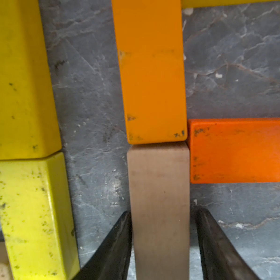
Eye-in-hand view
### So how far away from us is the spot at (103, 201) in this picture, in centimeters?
Around 9.9 centimetres.

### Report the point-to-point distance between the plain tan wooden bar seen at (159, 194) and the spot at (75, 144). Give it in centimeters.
Around 5.3 centimetres.

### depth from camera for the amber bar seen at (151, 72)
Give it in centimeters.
Around 6.6 centimetres.

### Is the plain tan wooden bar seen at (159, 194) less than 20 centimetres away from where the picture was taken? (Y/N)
Y.

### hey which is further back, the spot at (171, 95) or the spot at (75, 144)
The spot at (75, 144).

